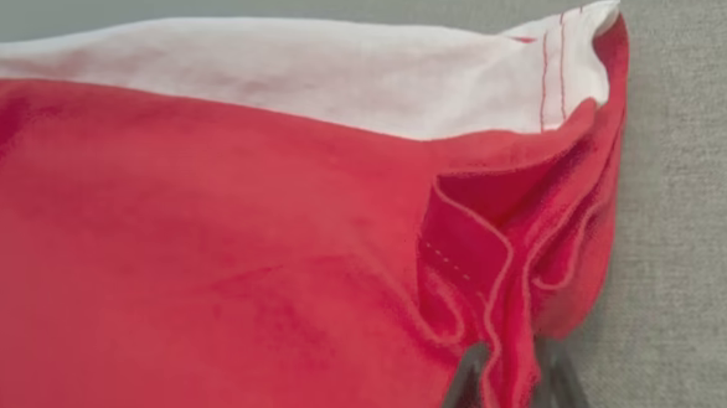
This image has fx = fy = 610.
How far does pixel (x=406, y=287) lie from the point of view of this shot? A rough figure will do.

Estimated at 12 centimetres.

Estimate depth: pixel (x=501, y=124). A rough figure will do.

That's 15 centimetres.

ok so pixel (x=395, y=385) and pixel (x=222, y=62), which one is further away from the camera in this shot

That's pixel (x=222, y=62).

